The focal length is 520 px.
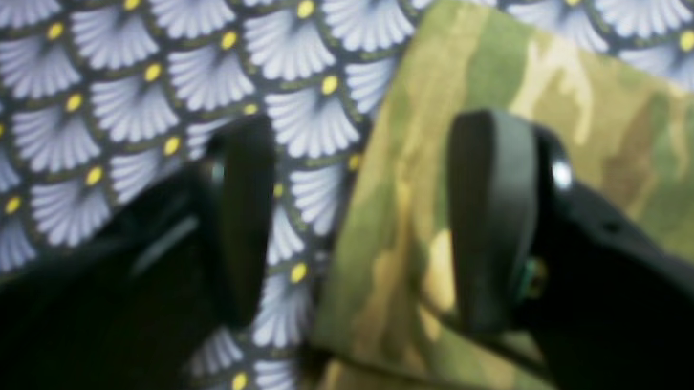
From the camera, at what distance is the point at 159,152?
0.177 m

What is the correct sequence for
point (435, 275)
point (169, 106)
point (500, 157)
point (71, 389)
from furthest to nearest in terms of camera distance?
point (169, 106) → point (435, 275) → point (500, 157) → point (71, 389)

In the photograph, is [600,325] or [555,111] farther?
[555,111]

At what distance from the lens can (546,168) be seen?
0.282ft

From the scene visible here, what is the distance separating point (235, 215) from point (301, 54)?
95mm

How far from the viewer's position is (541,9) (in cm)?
16.5

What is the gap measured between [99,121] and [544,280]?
6.15 inches

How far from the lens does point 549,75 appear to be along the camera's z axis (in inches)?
6.32

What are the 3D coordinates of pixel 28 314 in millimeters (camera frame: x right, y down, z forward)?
(-37, 14, 63)

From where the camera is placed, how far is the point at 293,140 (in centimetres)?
17.3

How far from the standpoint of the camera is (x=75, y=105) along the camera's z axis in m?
0.183

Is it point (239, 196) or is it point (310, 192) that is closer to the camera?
point (239, 196)

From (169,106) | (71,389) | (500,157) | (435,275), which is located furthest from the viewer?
(169,106)

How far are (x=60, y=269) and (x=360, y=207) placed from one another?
9.5 centimetres

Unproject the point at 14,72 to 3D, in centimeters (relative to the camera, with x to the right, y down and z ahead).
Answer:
(-11.8, -4.4, 18.7)

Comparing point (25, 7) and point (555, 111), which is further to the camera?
point (25, 7)

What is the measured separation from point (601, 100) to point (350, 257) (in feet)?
0.304

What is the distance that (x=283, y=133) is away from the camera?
0.174 m

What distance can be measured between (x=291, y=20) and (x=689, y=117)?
131 mm

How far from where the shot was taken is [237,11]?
17.8 cm

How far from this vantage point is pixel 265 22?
17.6 centimetres

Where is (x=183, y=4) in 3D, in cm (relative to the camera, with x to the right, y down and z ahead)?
(-5.7, -6.7, 18.2)

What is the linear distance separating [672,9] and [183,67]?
0.163 metres
